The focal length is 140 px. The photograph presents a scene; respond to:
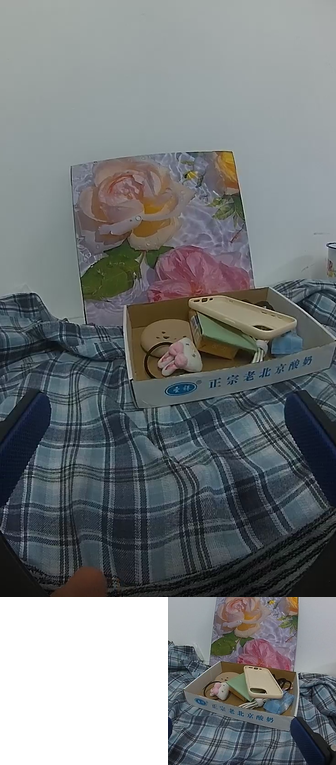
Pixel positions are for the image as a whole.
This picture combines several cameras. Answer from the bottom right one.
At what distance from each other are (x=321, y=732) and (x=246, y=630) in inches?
14.44

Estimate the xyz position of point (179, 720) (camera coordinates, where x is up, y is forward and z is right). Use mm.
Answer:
(-82, 250, -145)

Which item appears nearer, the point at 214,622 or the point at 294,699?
the point at 294,699

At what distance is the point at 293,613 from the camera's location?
0.390m

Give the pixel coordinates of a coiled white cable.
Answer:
[252, 704]

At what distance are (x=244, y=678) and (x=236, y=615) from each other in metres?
0.246

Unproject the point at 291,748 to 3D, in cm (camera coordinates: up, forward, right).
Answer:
(-11.1, 20.6, 6.9)

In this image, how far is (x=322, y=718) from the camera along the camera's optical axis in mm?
253

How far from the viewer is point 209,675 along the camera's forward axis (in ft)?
1.249

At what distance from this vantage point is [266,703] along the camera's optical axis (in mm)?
291

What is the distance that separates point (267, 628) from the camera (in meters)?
0.421

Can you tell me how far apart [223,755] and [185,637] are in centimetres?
57.5

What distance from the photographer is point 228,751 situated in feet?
0.663

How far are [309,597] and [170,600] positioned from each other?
2.035 feet

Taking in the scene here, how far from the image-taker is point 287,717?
0.234 m

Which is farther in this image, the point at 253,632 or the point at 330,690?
the point at 253,632

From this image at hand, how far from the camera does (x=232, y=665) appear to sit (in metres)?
0.424

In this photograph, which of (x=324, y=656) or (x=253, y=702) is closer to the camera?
(x=253, y=702)

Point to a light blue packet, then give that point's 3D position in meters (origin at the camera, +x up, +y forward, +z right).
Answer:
(279,704), at (-0.046, 0.270, 0.054)
